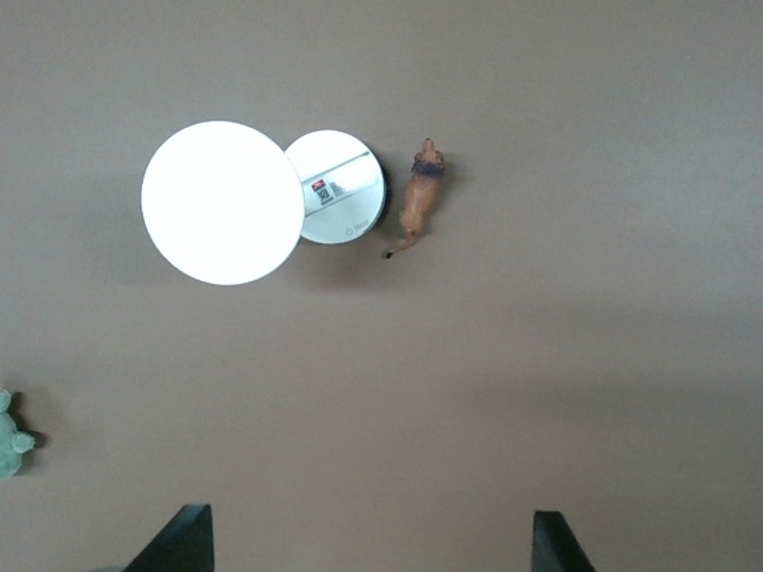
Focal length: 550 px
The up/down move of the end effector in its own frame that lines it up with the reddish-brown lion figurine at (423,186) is 17.8 centimeters up.
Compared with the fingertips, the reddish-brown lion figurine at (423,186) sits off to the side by 2.6 centimeters right.
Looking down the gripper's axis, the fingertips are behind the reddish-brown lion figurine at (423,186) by 39.7 centimeters.
